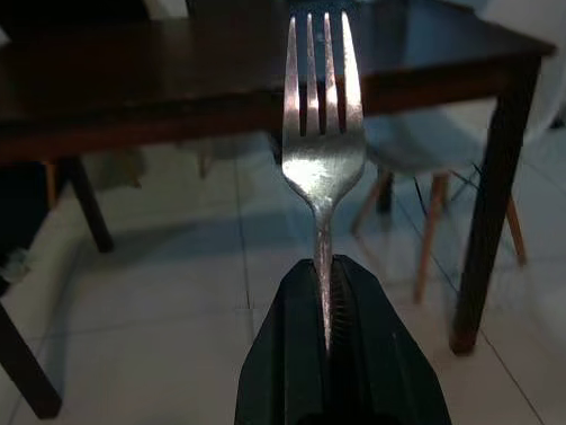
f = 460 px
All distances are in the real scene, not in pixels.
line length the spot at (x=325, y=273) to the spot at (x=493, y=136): 77 cm.
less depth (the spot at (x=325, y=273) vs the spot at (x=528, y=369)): The spot at (x=325, y=273).
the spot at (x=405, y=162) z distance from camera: 103 cm.
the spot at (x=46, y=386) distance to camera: 95 cm.
